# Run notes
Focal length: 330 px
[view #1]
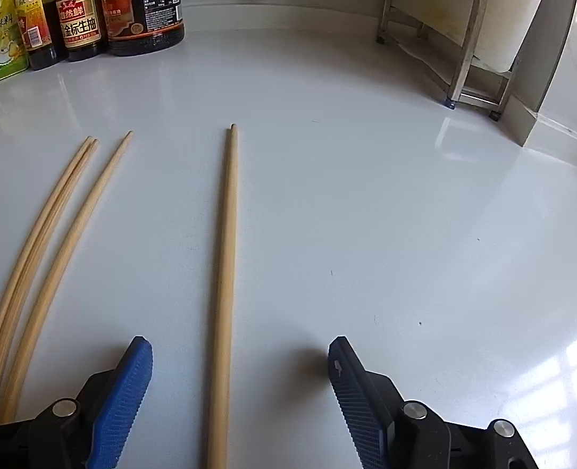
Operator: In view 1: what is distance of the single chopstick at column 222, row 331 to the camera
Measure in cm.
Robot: 12.5
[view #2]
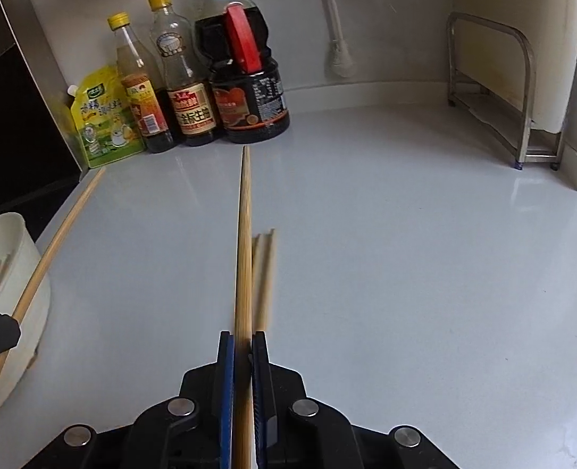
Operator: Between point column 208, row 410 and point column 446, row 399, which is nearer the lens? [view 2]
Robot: point column 208, row 410
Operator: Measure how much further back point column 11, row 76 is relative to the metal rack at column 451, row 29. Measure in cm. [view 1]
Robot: 5.8
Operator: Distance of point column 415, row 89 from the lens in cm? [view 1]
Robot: 31.7
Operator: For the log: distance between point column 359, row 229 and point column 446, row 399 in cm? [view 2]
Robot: 16.5
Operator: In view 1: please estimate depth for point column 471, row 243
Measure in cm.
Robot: 17.6
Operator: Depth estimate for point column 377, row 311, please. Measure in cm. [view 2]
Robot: 22.4
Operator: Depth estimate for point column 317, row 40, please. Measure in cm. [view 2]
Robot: 45.5
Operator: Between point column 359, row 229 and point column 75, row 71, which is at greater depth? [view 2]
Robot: point column 75, row 71
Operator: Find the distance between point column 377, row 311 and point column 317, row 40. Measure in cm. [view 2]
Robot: 43.0
